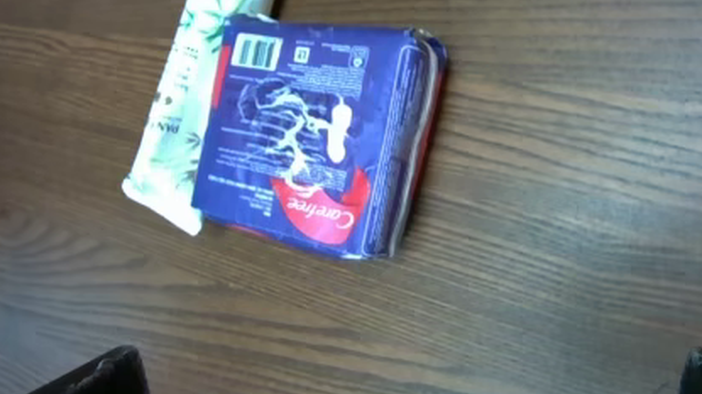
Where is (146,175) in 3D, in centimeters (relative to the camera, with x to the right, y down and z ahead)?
(-12.8, -1.4, 36.3)

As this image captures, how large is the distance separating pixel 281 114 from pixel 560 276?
173 mm

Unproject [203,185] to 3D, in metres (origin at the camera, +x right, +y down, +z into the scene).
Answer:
(-0.084, -0.007, 0.330)

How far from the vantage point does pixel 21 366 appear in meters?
0.498

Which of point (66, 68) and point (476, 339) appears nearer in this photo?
point (476, 339)

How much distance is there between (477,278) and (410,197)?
5.9 cm

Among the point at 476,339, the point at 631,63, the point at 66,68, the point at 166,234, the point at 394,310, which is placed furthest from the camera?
the point at 66,68

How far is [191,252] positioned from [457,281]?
0.201 metres

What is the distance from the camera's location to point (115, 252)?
17.64 inches

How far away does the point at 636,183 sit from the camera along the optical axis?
26.5 centimetres

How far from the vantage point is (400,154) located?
0.280m

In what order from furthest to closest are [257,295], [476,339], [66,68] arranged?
[66,68] → [257,295] → [476,339]

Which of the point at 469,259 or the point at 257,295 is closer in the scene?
the point at 469,259

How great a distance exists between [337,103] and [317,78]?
1.9cm

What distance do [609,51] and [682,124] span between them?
0.053m

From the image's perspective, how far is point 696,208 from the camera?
0.826 ft

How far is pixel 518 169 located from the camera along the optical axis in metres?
0.295

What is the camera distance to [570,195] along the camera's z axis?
0.922 ft

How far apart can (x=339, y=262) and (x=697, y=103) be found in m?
0.220

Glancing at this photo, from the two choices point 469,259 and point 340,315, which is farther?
point 340,315

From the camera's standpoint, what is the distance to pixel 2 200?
521mm

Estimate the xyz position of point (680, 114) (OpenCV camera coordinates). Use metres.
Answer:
(0.165, -0.041, 0.256)

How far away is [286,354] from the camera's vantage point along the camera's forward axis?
0.366 metres
